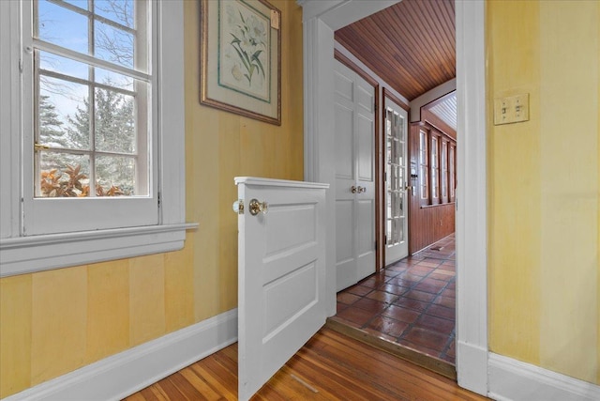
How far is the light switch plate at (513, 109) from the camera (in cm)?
115.1
